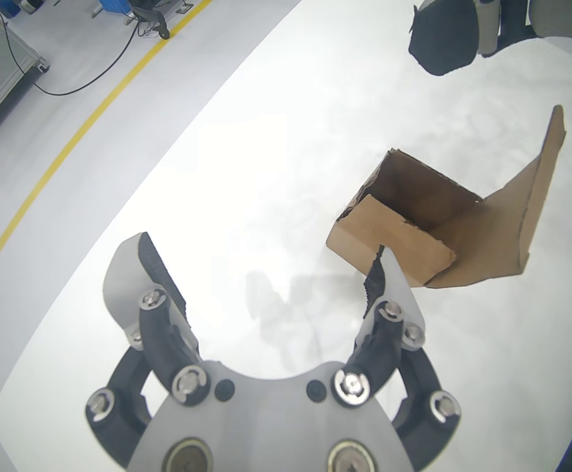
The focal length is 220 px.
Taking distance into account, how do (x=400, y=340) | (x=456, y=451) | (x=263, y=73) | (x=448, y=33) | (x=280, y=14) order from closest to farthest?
(x=400, y=340)
(x=448, y=33)
(x=456, y=451)
(x=263, y=73)
(x=280, y=14)

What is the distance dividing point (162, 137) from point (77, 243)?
0.766 m

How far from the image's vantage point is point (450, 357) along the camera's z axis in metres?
0.204

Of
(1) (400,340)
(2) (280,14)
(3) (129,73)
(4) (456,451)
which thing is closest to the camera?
(1) (400,340)

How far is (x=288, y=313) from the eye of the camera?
9.39 inches

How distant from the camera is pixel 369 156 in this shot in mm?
270

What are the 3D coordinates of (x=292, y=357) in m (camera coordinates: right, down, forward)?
(0.020, 0.127, 0.226)

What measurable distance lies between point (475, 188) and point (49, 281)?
5.822 ft

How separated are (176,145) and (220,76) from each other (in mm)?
1225

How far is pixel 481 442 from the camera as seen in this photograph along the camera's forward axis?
0.587 feet

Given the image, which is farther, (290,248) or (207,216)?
(207,216)

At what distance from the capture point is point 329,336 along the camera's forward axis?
0.226 meters

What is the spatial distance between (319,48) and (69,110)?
2.079 m

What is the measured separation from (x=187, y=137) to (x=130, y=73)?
172.8 cm

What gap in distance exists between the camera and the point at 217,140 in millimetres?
313

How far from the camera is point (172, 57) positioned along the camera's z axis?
4.481 ft

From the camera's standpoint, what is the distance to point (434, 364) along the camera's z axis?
20.5 cm

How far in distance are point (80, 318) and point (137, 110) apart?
4.907 ft

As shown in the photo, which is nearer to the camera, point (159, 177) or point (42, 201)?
point (159, 177)

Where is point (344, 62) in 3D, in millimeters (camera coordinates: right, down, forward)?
(108, -268, 313)

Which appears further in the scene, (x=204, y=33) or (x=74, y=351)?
(x=204, y=33)

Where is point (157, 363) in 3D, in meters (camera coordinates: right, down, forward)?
(-0.036, 0.038, 0.064)

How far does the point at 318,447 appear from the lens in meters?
0.050
